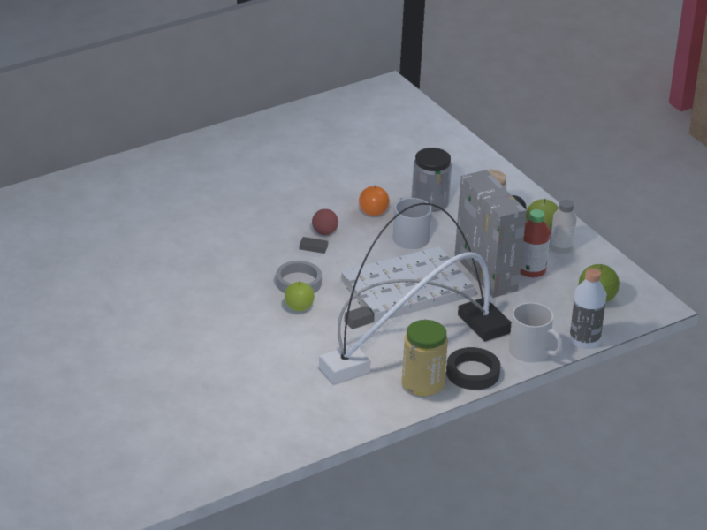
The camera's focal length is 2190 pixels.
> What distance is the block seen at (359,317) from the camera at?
From the lens, the block seen at (359,317) is about 4.43 m away.
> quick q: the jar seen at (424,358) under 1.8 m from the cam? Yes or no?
no
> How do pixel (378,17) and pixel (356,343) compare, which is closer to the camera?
Of pixel (378,17) and pixel (356,343), the one in front from the camera's view is pixel (356,343).
